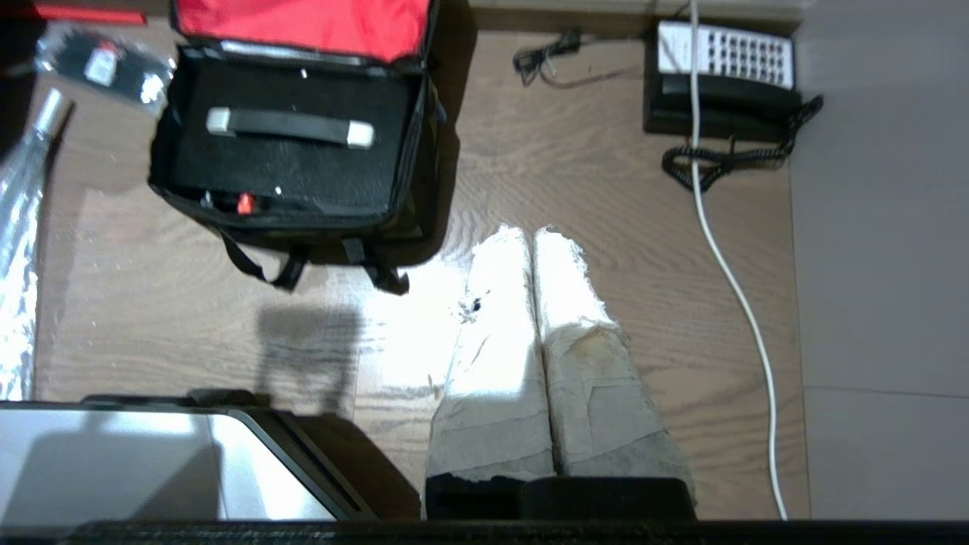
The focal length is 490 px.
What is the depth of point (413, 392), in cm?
67.1
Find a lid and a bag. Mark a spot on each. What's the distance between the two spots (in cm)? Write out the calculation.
Lid: at (378, 29), depth ≈ 58.2 cm
Bag: at (294, 146), depth ≈ 57.2 cm
Gap in the image plane ≈ 17.5 cm
Depth gap = 58.2 − 57.2 = 1.0 cm
Distance = √(gap in the image plane² + depth gap²) = √(17.5² + 1.0²) = 17.5 cm
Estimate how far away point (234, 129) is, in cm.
56.7
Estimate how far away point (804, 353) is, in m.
0.662
